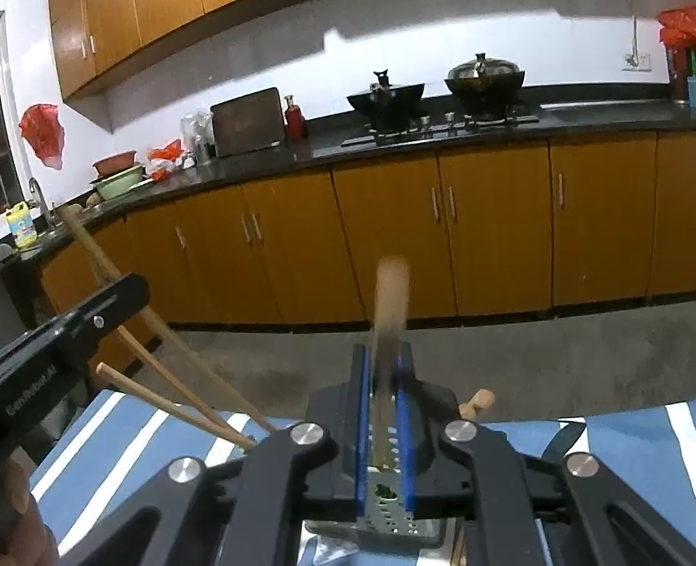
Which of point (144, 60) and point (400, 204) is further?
point (144, 60)

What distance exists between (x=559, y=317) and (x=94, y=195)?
2586mm

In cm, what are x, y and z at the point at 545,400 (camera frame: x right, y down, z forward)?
(61.6, 38.3, 110.7)

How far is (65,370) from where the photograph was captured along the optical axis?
10.5cm

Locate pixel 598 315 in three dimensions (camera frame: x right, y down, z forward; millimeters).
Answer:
(999, 144, 1361)

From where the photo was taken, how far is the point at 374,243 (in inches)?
57.17

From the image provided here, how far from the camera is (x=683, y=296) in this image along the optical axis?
1235 millimetres

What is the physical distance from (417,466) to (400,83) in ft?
6.059

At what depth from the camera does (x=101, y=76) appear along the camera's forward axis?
166.5cm

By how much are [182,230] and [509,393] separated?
148.9 centimetres

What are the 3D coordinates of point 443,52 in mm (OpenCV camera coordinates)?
(413, -1026, 1517)

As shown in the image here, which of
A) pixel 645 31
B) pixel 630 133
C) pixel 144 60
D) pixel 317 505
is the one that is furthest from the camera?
pixel 144 60

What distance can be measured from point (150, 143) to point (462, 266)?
78.63 inches

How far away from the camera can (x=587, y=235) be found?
121.0 centimetres

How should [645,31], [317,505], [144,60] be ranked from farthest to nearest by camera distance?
1. [144,60]
2. [645,31]
3. [317,505]

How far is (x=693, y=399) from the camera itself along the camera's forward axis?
33.54 inches

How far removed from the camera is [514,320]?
1.494 m

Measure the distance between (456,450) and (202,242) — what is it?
175.0cm

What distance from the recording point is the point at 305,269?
159.6 cm

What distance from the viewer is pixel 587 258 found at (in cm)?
125.3

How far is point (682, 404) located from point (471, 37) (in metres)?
1.683

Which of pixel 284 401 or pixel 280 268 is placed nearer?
pixel 284 401

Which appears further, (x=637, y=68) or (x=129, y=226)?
(x=129, y=226)
